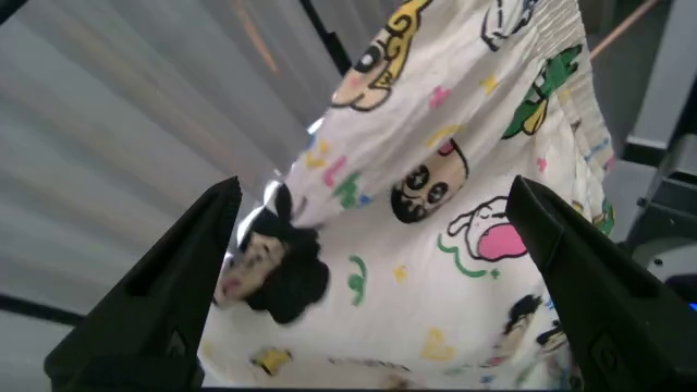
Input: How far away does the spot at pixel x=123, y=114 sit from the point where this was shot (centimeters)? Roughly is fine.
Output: approx. 101 cm
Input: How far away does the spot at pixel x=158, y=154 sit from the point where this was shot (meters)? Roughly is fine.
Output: approx. 1.15 m
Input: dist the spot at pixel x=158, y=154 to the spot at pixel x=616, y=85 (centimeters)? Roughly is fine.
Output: approx. 159 cm
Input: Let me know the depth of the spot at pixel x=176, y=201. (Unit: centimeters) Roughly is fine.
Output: approx. 126 cm
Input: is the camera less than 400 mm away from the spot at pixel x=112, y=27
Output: no
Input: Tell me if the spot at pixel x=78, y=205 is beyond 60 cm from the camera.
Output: yes
